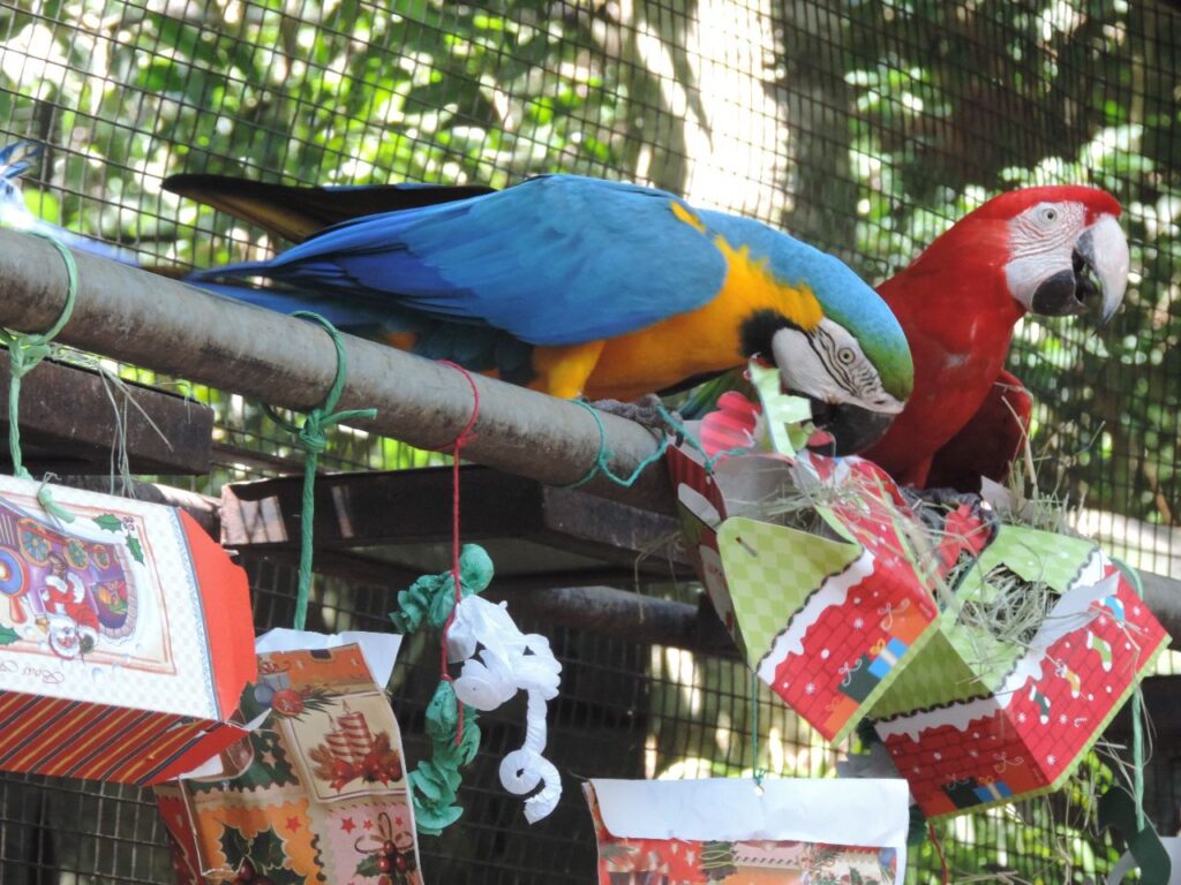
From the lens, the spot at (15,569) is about one hundred seventy-five centimetres away.
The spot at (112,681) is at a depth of one hundred seventy-six centimetres.
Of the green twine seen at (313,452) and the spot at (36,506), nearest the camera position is the spot at (36,506).
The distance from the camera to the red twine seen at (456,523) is two hundred fourteen centimetres.
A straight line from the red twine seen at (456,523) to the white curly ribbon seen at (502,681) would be twenty-two centimetres long.
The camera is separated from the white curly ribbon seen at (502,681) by one hundred ninety-six centimetres.
